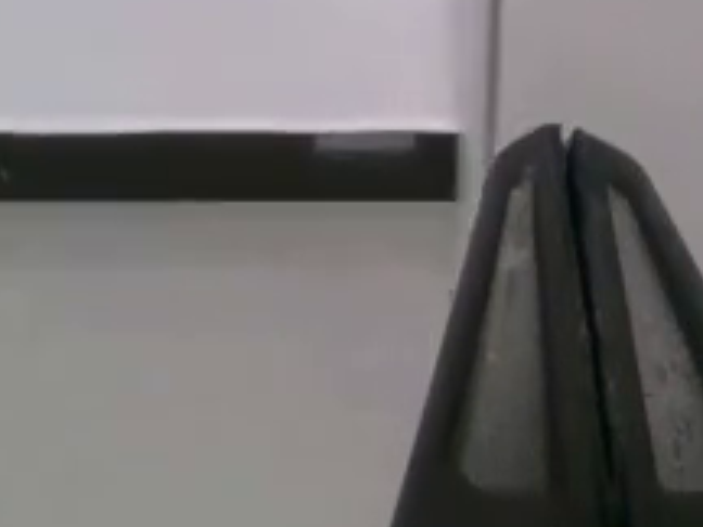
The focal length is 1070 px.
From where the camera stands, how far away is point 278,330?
2.364ft

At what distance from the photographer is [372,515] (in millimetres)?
629

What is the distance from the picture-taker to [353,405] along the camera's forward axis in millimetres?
681

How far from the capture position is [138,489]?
2.146 ft

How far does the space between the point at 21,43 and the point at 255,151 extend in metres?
0.17

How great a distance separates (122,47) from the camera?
2.404ft

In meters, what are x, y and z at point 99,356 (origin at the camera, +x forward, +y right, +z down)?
(0.718, -0.162, 0.060)

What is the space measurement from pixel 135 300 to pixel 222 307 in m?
0.06

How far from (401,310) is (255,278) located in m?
0.10

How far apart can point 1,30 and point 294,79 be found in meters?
0.19

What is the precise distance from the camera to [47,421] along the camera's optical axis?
0.69 m

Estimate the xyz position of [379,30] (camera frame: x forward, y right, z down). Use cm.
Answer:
(71.6, 1.8, -15.7)

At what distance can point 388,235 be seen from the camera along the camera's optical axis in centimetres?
76.1

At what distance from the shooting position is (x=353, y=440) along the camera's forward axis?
0.66m

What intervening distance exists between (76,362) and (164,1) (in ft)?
0.79

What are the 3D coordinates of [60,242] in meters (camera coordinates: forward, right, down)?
(0.781, -0.205, -0.016)

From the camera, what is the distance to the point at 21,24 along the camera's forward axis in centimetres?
72.5

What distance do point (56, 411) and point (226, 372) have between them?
10.5 centimetres
